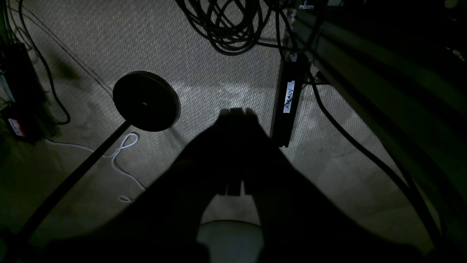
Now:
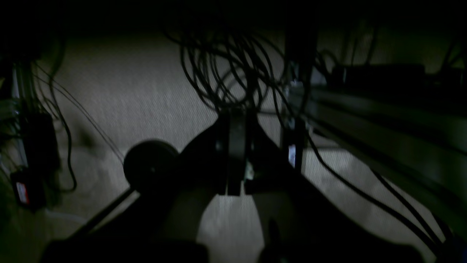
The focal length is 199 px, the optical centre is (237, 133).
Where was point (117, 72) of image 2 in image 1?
out of view
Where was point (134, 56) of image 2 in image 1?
out of view
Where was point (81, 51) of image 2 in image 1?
out of view
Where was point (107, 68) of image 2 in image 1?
out of view
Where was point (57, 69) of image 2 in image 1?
out of view
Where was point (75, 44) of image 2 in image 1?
out of view
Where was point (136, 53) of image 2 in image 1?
out of view
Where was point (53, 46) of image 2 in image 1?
out of view
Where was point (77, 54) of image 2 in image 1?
out of view
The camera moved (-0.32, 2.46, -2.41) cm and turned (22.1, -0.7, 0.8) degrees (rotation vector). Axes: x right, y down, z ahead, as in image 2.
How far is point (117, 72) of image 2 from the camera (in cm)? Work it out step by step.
In image 1: out of view, so can't triangulate
Depth by eye: about 41.1 cm
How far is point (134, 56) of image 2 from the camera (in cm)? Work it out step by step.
In image 1: out of view, so can't triangulate
Depth by eye: about 40.0 cm
